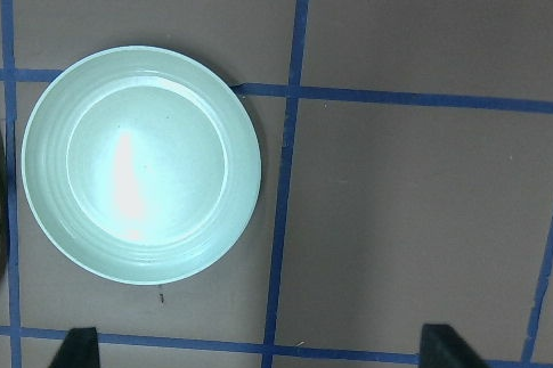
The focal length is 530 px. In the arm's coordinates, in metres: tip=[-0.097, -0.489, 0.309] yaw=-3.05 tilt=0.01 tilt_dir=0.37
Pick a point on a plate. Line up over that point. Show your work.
Plate: pixel (140, 163)
Spot straight below the gripper: (246, 181)
Gap right in the image ≈ -0.089 m
Gap up in the image ≈ 0.014 m
Image right, in the arm's axes = (cos(yaw), sin(yaw)) = (cos(-3.05), sin(-3.05)) = (-0.996, -0.091)
Image up, in the arm's axes = (-sin(yaw), cos(yaw)) = (0.091, -0.996)
Move = gap right × image right + gap up × image up = -0.089 × (-0.996, -0.091) + 0.014 × (0.091, -0.996) = (0.090, -0.006) m
Goal = tip + move = (-0.097, -0.489) + (0.090, -0.006) = (-0.007, -0.495) m
Distance to move = √(0.090² + (-0.006)²) = 0.090 m
Lined up already (within 0.02 m)? 0.090 ≥ 0.02, so no
